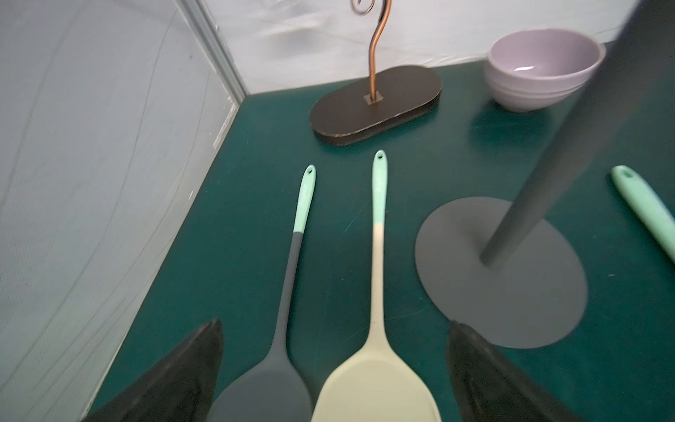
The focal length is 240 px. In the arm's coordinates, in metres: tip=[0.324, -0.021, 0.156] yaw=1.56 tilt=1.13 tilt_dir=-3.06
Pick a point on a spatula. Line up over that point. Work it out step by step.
Spatula: at (373, 390)
Going straight down, the gripper lands at: (364, 367)
Error right in the picture ≈ 0.006 m
Error up in the picture ≈ -0.014 m
Picture right, in the arm's axes = (cos(yaw), sin(yaw)) = (cos(1.56), sin(1.56)) = (0.011, 1.000)
Picture up, in the arm's axes = (-sin(yaw), cos(yaw)) = (-1.000, 0.011)
Move = error right × picture right + error up × picture up = 0.006 × (0.011, 1.000) + (-0.014) × (-1.000, 0.011) = (0.014, 0.006) m
Goal = tip + move = (0.324, -0.021) + (0.014, 0.006) = (0.338, -0.015) m
Length of the move = √(0.014² + 0.006²) = 0.015 m
Lined up before the move (within 0.02 m)? 0.015 < 0.02, so yes
